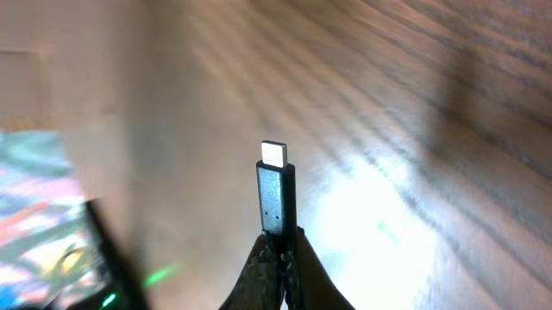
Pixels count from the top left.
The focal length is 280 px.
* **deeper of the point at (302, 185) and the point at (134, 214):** point at (134, 214)
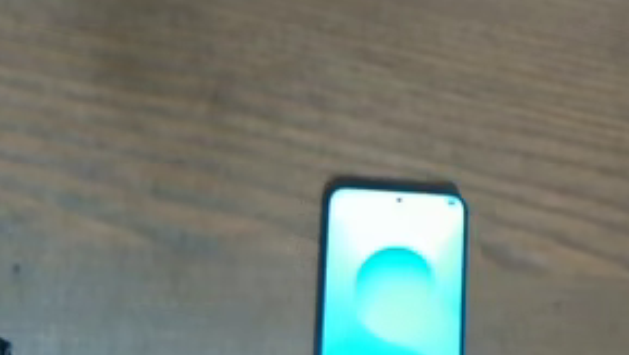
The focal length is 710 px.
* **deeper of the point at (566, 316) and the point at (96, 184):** point at (566, 316)
